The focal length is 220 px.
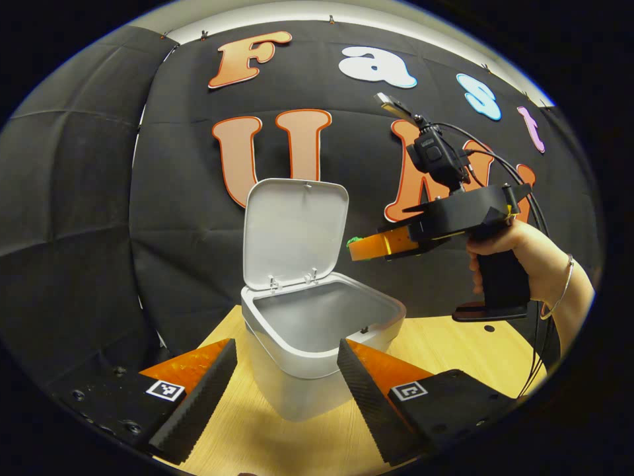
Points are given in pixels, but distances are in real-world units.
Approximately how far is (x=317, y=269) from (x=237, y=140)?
1.431 ft

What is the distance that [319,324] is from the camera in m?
0.483

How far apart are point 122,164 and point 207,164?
0.296 metres

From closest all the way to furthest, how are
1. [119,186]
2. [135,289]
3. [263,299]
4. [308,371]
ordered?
[308,371] < [263,299] < [119,186] < [135,289]

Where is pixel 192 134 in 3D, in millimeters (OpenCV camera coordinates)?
(-362, -365, 487)

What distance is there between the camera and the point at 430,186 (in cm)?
50.4

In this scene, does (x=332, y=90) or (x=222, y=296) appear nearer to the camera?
(x=332, y=90)

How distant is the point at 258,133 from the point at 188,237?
409mm

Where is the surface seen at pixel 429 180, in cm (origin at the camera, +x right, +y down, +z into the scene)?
(31.1, -17.6, 49.8)

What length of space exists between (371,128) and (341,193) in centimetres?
26.1

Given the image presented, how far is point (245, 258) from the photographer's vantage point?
1.022 feet

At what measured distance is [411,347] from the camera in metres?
0.489

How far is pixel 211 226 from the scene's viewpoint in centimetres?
57.1

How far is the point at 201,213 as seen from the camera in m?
0.555

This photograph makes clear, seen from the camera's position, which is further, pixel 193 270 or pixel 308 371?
pixel 193 270

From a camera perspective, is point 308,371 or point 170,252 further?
point 170,252

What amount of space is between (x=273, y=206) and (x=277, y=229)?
4.5 centimetres

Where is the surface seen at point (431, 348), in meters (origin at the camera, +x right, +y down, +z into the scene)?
(0.351, 0.356, 0.471)

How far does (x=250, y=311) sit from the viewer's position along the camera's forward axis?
10.74 inches

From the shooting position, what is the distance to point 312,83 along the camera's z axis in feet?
1.448

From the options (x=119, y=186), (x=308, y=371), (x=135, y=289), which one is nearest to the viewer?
(x=308, y=371)

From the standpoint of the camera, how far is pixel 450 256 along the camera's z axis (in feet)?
1.859

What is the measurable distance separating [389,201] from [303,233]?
0.930 feet
